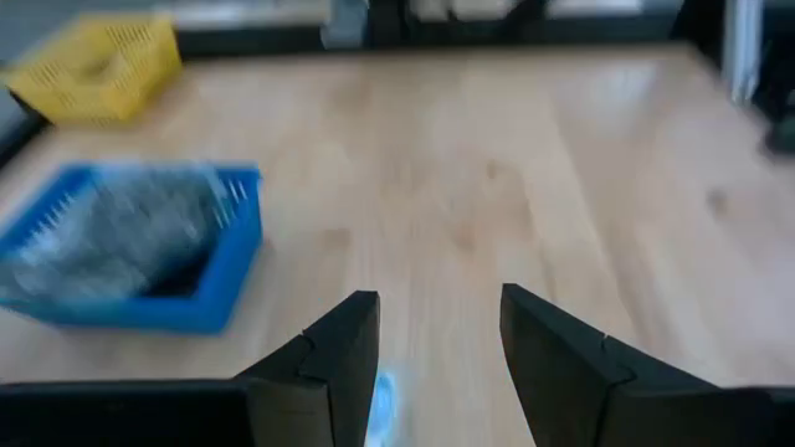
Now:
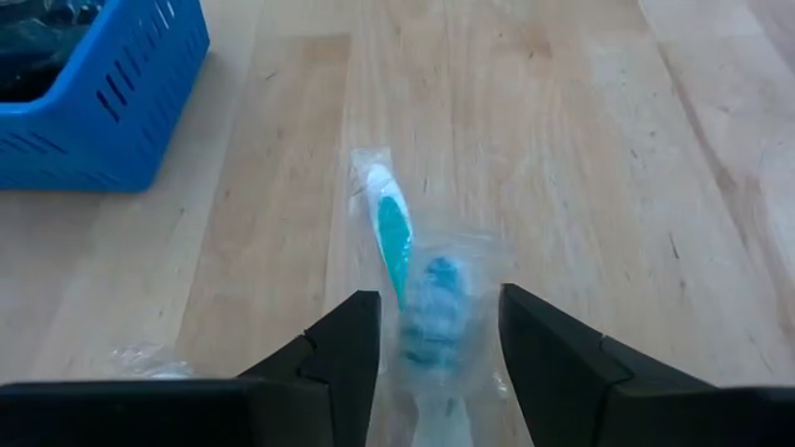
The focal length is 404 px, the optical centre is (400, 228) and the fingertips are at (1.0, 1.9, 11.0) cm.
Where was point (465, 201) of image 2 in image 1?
[414, 349]
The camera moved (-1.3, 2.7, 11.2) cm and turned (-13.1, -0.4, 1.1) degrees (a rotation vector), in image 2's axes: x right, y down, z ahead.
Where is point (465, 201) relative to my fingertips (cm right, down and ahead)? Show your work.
Match in image 1: (414, 349)
Lens distortion: small
Corrected for the turn = (414, 349) rotated by (13.1, 0.4, -1.1) degrees = (418, 253)
Disparity in y = 253 - 201 = 52 px
Pixels from centre = 253 - 228 = 25 px
Depth = (focal length * move down - pixels from centre * move ahead) / disparity = (404 * 2.7 - 25 * 11.2) / 52 = (1090.8 - 280) / 52 = 810.8 / 52 = 15.6 cm
Right of the camera = (x - centre x) * depth / focal length = (465 - 400) * 15.6 / 404 = 2.5 cm
Down from the camera = (y - centre y) * depth / focal length = (201 - 228) * 15.6 / 404 = -1.0 cm
From the fingertips = (right, down, depth) - fingertips = (2.5, -1.0, 15.6) - (1.0, 1.9, 11.0) = (1.5, -2.9, 4.6) cm
Would closing now pinch that exact spot? no
